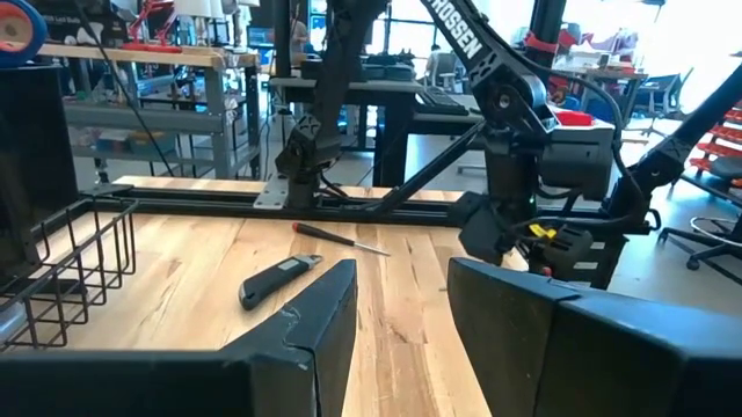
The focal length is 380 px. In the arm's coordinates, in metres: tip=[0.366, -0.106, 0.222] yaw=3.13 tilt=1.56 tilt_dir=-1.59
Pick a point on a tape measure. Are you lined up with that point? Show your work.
Tape measure: at (21, 21)
Going straight down, the gripper lands: below the image
Error right in the image ≈ -0.311 m
Error up in the image ≈ 0.252 m
Image right, in the arm's axes = (cos(yaw), sin(yaw)) = (cos(3.13), sin(3.13)) = (-1.000, 0.012)
Image up, in the arm's axes = (-sin(yaw), cos(yaw)) = (-0.012, -1.000)
Move = error right × image right + error up × image up = -0.311 × (-1.000, 0.012) + 0.252 × (-0.012, -1.000) = (0.308, -0.256) m
New position = tip + move = (0.366, -0.106) + (0.308, -0.256) = (0.674, -0.362) m
Length of the move = √(0.308² + (-0.256)²) = 0.400 m
Lined up (within 0.02 m)? 0.400 ≥ 0.02, so no
